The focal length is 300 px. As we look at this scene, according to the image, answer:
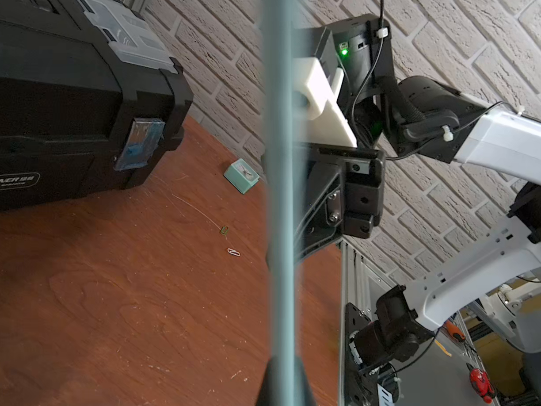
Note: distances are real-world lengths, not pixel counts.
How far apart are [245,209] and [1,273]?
0.376m

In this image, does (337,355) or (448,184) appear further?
(448,184)

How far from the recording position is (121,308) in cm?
34.5

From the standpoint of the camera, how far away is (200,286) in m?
0.429

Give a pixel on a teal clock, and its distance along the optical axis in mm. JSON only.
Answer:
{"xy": [241, 175], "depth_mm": 629}

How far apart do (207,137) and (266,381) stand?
2.144 feet

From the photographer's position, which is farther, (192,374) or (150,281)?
(150,281)

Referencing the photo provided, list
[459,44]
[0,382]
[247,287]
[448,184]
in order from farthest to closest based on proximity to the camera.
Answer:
[448,184]
[459,44]
[247,287]
[0,382]

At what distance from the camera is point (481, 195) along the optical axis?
66.8 centimetres

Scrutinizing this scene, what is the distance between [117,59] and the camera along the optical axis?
316mm

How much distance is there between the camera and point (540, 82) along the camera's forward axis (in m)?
0.547

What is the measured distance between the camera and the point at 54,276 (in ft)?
1.064

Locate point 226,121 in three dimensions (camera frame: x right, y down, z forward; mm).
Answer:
(-109, -190, 746)

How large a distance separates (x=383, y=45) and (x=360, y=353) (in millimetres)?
456

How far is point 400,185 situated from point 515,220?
1.097 ft

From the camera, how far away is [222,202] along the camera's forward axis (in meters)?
0.580

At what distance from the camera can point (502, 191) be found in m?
0.652

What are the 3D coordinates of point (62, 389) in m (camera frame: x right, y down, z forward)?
(-0.181, 0.152, 0.274)
